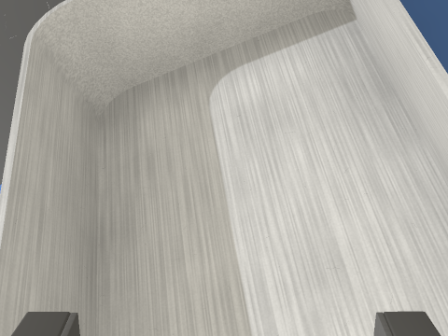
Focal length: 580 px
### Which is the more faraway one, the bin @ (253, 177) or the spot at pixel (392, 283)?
The bin @ (253, 177)

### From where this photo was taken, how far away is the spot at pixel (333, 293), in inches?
Approx. 7.4 inches

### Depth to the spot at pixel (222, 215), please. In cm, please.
Approx. 22.6 centimetres

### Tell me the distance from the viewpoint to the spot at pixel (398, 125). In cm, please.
Approx. 22.1 centimetres

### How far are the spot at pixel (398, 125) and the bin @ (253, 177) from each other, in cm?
Approx. 6.0 centimetres

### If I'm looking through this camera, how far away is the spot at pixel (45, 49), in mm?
Approx. 261 millimetres

